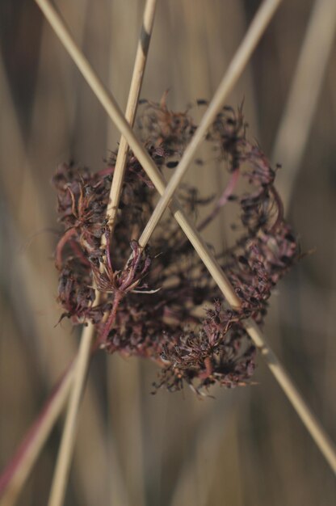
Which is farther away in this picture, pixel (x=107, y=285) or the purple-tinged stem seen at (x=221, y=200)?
purple-tinged stem seen at (x=221, y=200)

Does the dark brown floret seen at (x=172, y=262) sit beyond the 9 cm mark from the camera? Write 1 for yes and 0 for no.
1

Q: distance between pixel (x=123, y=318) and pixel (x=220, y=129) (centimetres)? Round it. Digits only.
4

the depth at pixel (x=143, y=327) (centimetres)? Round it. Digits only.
14

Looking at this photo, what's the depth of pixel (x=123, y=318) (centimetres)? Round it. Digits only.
14

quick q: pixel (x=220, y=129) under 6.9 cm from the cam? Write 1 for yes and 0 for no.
0

